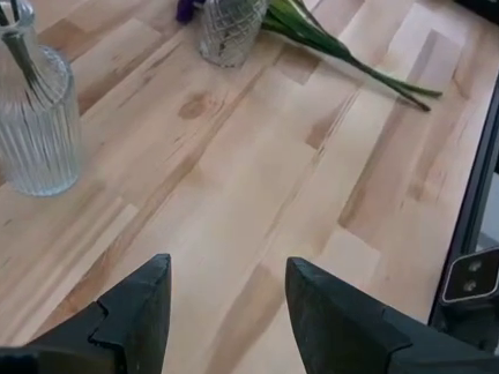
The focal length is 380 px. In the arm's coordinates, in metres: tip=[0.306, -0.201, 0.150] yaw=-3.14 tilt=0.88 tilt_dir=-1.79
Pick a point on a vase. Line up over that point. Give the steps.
Vase: pixel (16, 79)
Going straight down, the gripper lands at: (157, 349)
Gap right in the picture ≈ -0.093 m
Gap up in the picture ≈ 0.112 m
Picture right, in the arm's axes = (cos(yaw), sin(yaw)) = (cos(-3.14), sin(-3.14)) = (-1.000, -0.002)
Picture up, in the arm's axes = (-sin(yaw), cos(yaw)) = (0.002, -1.000)
Move = gap right * picture right + gap up * picture up = -0.093 * (-1.000, -0.002) + 0.112 * (0.002, -1.000) = (0.093, -0.112) m
Target = tip + move = (0.306, -0.201) + (0.093, -0.112) = (0.399, -0.313) m
Distance to move = sqrt(0.093^2 + (-0.112)^2) = 0.146 m
Lined up already (within 0.02 m)? 0.146 >= 0.02, so no
